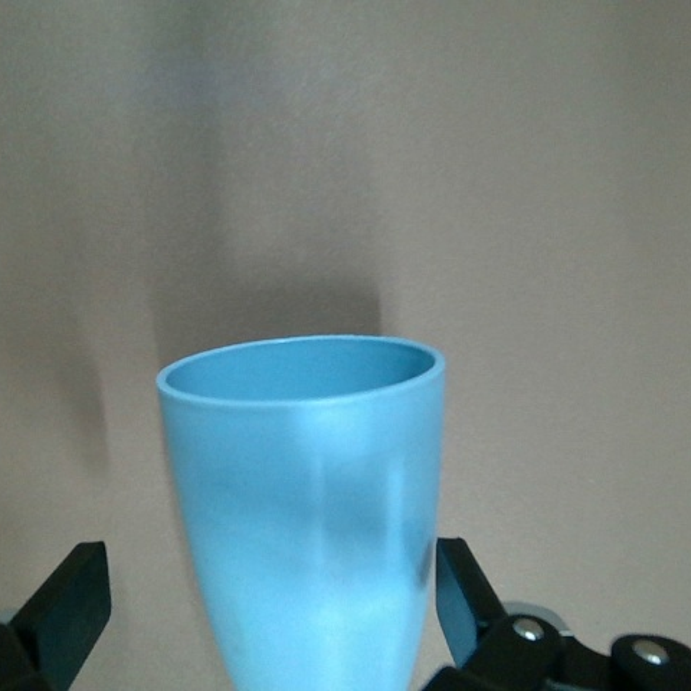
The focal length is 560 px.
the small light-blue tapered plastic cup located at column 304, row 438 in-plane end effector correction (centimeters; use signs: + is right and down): (+0.9, -4.4)
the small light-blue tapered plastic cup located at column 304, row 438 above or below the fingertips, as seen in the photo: above
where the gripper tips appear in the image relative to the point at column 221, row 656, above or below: above
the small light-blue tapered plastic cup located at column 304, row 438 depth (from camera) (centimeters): 12.2
